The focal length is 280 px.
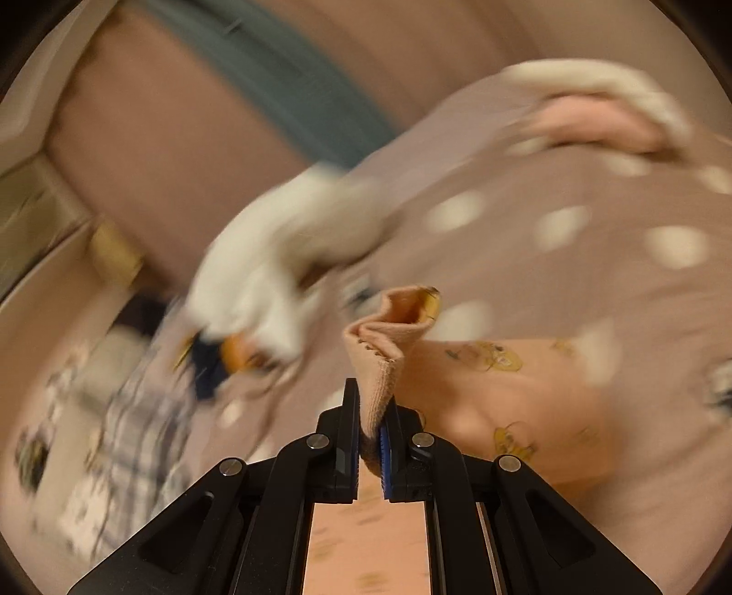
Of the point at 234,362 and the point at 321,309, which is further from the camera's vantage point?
the point at 234,362

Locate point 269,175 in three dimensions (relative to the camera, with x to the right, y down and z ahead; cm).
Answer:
(-40.0, -58.0, 103.2)

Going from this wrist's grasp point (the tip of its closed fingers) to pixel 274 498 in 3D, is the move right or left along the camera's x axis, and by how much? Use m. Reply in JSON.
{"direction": "left", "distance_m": 0.022}

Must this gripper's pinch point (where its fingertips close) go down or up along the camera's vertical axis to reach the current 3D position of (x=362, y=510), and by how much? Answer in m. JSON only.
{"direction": "down", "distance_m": 0.153}

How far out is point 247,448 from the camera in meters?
0.422

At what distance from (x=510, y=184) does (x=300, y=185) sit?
307 mm

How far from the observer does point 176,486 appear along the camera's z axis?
472mm

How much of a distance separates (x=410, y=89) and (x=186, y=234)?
1.192 metres

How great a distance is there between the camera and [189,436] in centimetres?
64.0

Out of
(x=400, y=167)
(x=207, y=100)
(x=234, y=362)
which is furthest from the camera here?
(x=207, y=100)

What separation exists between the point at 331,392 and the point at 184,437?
0.627 meters

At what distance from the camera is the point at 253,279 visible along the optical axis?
46.2cm

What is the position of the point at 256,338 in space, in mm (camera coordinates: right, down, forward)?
(-208, 46, 514)

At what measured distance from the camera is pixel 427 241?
1.256 ft

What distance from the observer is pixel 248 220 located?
0.448m

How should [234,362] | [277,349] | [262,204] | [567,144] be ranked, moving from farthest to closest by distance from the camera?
[234,362], [277,349], [262,204], [567,144]

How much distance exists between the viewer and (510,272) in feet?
0.975

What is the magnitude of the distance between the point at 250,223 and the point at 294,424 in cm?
33.7

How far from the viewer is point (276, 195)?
408 millimetres

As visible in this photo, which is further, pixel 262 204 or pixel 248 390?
pixel 248 390

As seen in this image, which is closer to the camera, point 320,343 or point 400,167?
point 320,343

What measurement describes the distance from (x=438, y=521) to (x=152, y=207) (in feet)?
5.057

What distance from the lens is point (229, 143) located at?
3.011 ft

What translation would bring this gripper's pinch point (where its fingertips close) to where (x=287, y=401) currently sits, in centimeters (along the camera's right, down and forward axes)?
(-12.8, 10.5, 30.6)

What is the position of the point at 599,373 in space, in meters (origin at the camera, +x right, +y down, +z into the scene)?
(0.183, 0.046, 0.162)

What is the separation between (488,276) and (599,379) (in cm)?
18.7

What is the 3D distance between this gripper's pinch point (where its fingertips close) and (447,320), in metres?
0.218
